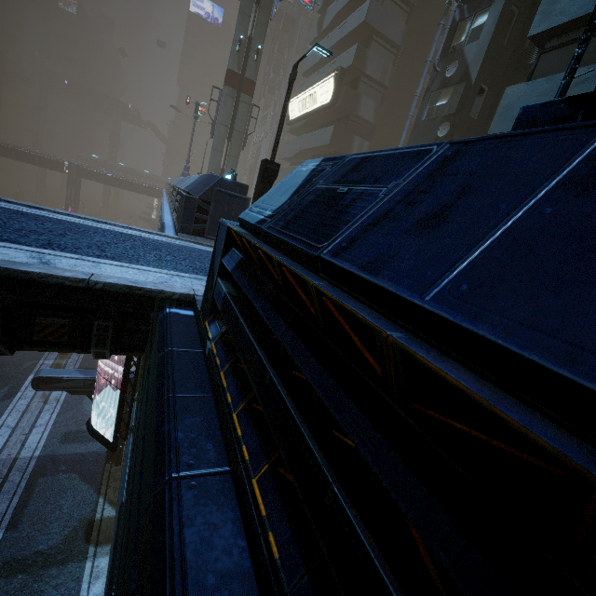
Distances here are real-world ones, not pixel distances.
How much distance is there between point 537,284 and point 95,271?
4755 mm

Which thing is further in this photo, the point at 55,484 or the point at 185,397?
the point at 55,484

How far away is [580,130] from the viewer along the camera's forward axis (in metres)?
1.03

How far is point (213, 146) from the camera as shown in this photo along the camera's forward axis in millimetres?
22750

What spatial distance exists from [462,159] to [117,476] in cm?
1801

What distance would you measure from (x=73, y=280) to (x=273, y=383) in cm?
336

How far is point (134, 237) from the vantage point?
22.4 feet

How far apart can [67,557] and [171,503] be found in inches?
567

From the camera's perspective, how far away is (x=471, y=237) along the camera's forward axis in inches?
38.0

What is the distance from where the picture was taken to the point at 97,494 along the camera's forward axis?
1294cm

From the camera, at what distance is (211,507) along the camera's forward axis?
1609 mm

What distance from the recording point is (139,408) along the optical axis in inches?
202

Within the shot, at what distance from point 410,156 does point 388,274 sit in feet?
3.25

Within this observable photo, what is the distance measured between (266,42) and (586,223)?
234 ft

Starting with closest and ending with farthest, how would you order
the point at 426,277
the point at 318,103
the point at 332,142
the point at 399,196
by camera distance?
the point at 426,277
the point at 399,196
the point at 332,142
the point at 318,103

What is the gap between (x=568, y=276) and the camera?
0.70m

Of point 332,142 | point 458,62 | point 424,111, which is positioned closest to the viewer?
point 458,62

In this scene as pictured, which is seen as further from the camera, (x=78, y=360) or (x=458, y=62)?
(x=78, y=360)

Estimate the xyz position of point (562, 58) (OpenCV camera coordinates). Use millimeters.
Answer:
(8078, -7311, 9086)

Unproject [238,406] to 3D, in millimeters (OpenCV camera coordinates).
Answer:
(-393, 721, 1979)

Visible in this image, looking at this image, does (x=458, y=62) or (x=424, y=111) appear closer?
(x=458, y=62)

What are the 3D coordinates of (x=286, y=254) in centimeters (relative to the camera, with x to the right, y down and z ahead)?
(-8, -28, 192)

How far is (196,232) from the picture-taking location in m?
9.60
